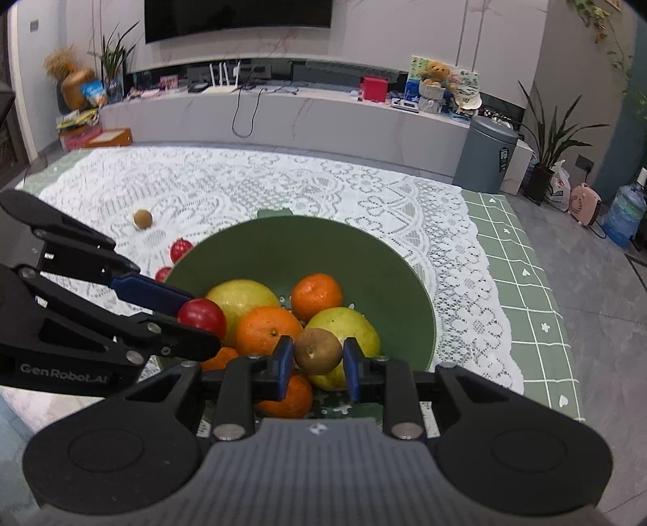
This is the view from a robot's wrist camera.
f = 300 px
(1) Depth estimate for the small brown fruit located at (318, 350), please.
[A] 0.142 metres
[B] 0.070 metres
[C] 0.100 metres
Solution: A
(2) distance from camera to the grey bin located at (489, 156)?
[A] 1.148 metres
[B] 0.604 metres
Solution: A
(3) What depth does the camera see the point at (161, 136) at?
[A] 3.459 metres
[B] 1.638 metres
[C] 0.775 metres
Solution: B
